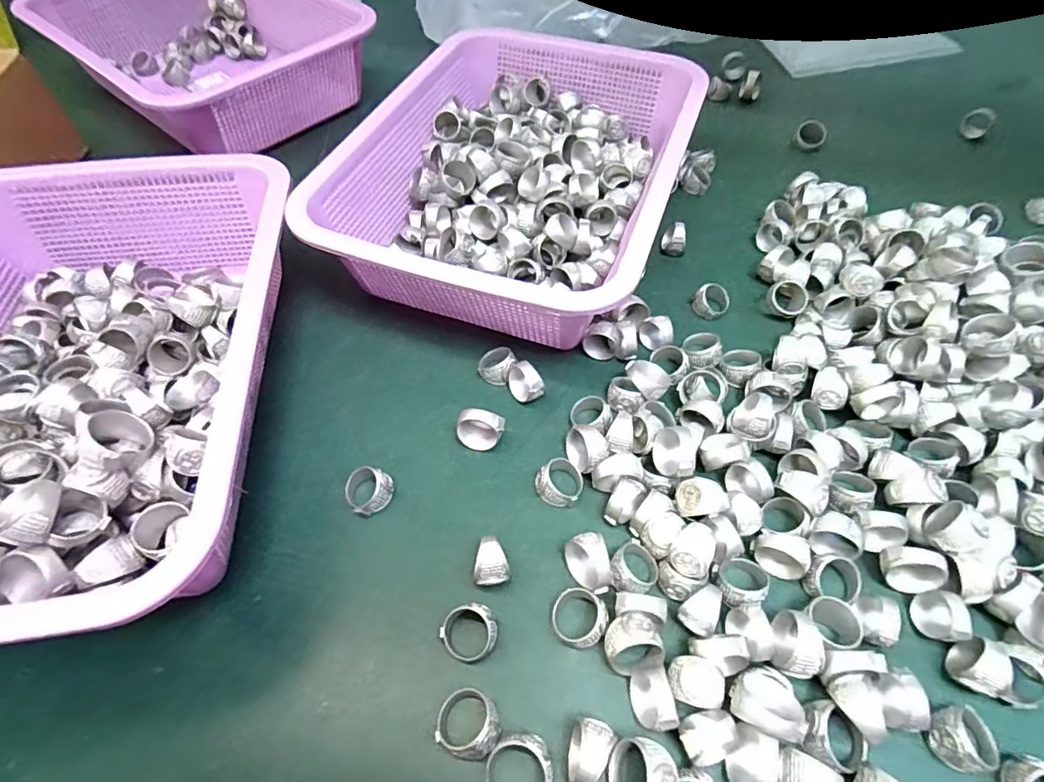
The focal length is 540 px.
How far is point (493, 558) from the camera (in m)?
0.27
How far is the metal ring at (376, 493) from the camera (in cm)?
30.5
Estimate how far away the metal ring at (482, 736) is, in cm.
24.0
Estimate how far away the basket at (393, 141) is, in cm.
42.5
